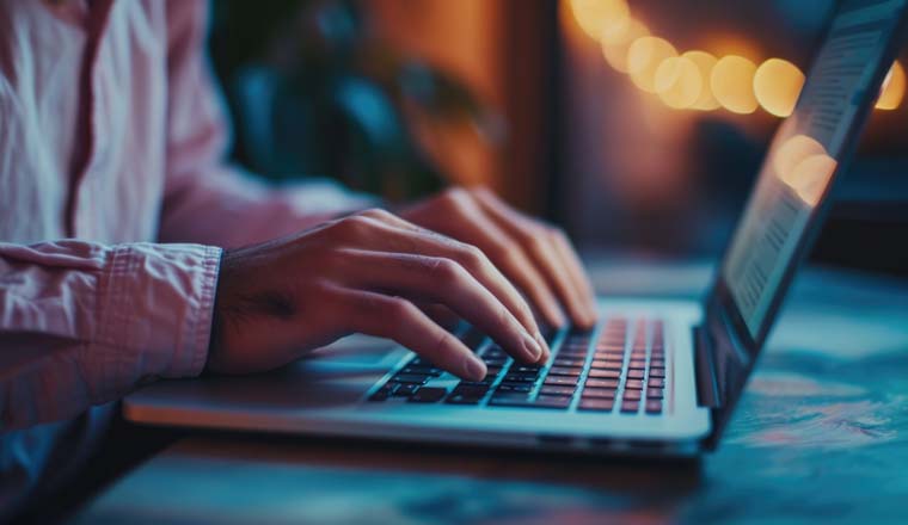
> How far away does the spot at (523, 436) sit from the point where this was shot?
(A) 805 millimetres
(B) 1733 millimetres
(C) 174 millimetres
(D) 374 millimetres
D
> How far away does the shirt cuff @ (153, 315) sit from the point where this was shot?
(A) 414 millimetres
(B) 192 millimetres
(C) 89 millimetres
A
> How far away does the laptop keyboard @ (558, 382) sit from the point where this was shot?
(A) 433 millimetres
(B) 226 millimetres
A
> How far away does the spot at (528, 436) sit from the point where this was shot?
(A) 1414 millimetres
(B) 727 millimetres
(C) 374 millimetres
C
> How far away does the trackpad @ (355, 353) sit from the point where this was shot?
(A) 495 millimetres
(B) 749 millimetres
A
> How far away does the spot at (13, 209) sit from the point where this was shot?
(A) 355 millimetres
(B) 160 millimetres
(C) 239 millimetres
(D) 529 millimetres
D
